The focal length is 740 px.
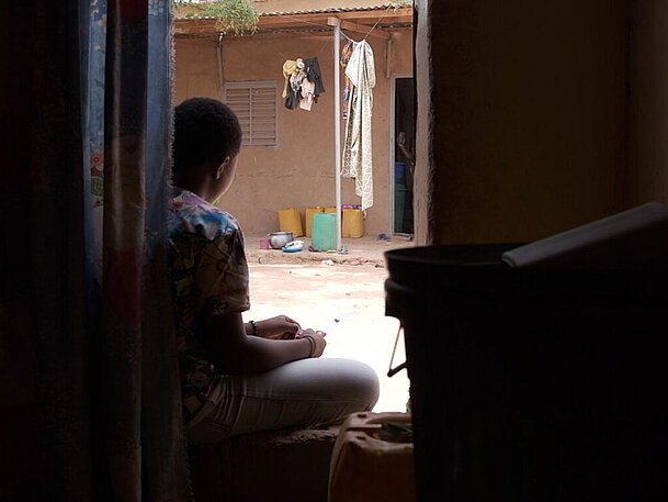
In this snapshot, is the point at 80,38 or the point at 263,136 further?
the point at 263,136

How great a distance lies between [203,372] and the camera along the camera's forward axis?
2.05 metres

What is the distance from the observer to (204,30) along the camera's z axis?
10104 mm

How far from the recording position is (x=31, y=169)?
1890 millimetres

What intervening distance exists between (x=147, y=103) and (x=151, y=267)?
42cm

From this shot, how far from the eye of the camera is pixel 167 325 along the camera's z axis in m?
1.96

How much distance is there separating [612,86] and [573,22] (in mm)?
215

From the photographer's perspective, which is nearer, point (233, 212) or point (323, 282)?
point (323, 282)

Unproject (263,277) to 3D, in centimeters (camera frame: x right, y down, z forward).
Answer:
(-75, 28, 796)

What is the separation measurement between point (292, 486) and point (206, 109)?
3.71ft

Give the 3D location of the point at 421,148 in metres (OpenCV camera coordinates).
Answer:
(0.27, -0.31, 2.23)

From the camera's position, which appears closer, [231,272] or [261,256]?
[231,272]

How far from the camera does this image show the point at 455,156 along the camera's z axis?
211cm

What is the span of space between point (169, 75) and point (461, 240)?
93cm

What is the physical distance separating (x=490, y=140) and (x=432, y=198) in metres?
0.23

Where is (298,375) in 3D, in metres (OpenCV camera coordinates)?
(-0.11, 0.37, 2.22)

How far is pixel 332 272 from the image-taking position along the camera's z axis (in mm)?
8347

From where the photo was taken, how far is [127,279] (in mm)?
1877

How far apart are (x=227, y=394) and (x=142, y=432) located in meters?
0.26

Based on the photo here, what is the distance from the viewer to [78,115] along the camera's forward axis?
1.87 metres

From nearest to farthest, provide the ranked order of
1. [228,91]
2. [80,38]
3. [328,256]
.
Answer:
[80,38], [328,256], [228,91]

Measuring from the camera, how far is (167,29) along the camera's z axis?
6.36ft

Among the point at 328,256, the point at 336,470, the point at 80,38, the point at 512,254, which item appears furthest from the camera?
the point at 328,256
